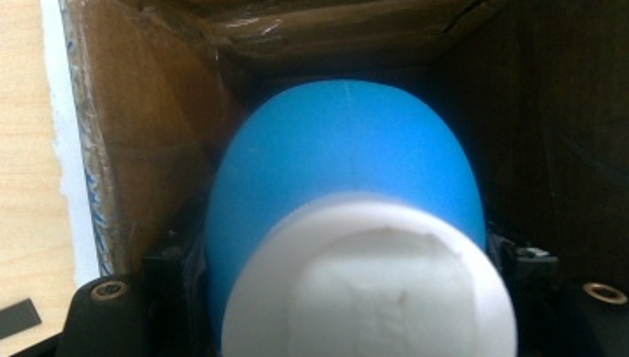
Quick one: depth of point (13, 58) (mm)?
246mm
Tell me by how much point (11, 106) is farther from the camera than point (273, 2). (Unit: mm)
136mm
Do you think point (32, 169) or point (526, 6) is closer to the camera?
Point (526, 6)
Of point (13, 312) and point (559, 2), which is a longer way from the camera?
Point (13, 312)
